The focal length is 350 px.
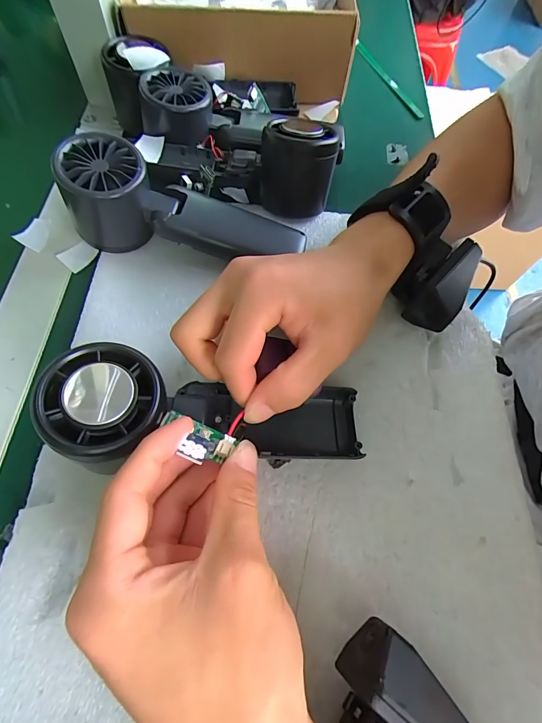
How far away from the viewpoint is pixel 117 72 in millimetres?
284

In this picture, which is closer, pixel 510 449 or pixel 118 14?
pixel 510 449

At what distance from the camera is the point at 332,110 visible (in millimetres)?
350

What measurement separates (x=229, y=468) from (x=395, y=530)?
0.11 m

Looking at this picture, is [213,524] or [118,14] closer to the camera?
[213,524]

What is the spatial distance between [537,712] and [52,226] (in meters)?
0.41

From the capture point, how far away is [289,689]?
0.375ft

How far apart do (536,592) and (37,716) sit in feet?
0.81

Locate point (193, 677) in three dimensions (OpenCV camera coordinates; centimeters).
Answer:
(-2.4, 9.7, 10.9)

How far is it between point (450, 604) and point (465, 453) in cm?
8.0

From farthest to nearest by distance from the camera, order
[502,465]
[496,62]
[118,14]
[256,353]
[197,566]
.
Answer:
[496,62], [118,14], [502,465], [256,353], [197,566]

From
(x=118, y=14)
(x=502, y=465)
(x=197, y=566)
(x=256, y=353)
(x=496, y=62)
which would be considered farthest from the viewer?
(x=496, y=62)

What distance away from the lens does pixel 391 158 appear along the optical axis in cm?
33.5

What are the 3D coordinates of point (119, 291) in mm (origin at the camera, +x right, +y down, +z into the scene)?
(-106, -49, 249)

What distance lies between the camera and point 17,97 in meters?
0.39

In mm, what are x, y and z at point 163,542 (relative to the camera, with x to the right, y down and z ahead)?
(-49, 81, 160)

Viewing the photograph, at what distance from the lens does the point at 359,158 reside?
32.8 centimetres

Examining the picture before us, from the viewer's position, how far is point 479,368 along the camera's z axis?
23.6cm

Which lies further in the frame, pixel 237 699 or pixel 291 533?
pixel 291 533

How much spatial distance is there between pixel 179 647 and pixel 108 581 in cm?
3.0

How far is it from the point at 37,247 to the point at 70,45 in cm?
18.3

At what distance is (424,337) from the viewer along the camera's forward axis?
0.806ft

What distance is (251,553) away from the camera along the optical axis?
0.13 meters
